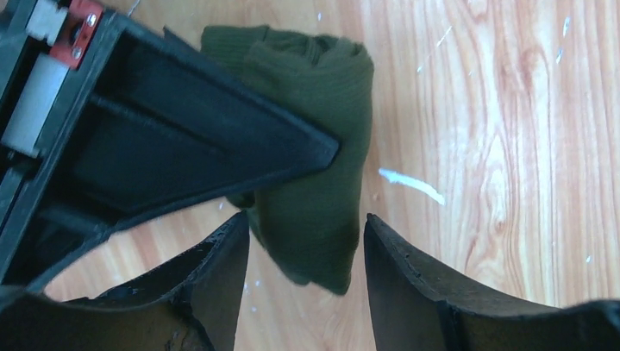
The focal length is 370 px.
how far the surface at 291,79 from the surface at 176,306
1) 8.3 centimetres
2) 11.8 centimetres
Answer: 1
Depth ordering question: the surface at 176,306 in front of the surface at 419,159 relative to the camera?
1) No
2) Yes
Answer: 2
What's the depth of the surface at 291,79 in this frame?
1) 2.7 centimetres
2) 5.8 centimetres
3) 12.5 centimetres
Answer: 3
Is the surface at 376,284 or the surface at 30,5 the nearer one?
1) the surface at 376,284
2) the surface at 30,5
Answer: 2
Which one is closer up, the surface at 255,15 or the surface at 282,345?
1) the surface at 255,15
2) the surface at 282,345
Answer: 1
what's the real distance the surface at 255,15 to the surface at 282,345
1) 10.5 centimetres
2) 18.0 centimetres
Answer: 2
